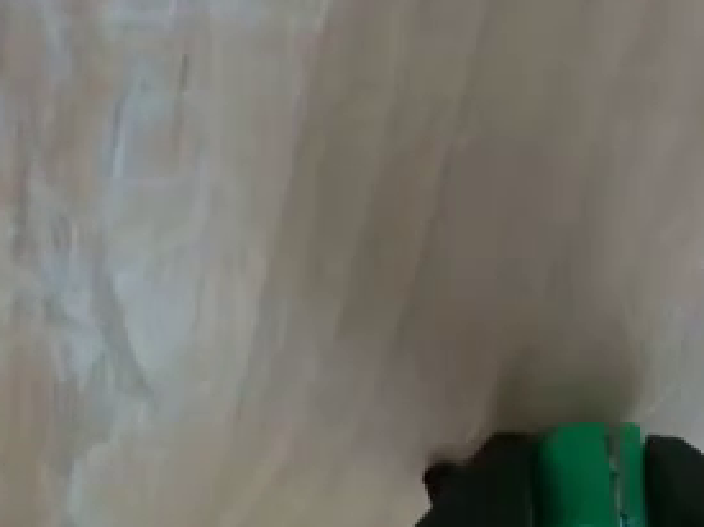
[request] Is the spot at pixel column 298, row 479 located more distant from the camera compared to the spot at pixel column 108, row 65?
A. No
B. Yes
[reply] B.
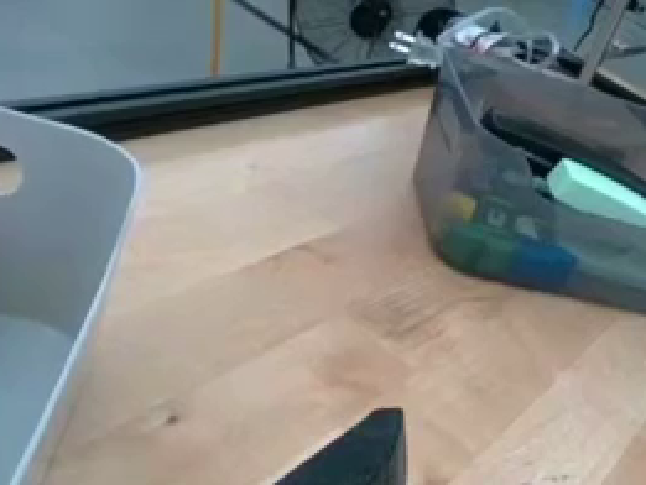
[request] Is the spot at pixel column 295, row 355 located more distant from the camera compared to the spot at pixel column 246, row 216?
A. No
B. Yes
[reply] A.
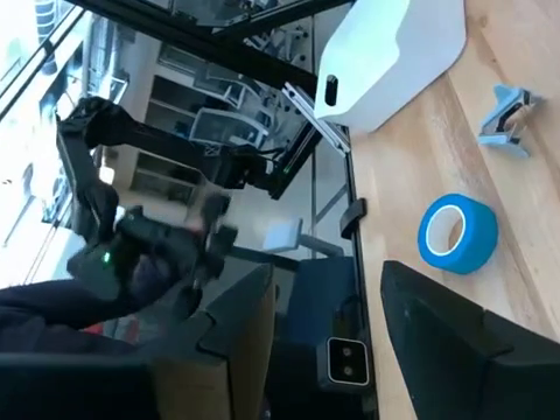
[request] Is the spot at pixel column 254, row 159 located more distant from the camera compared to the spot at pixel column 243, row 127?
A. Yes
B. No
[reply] B.
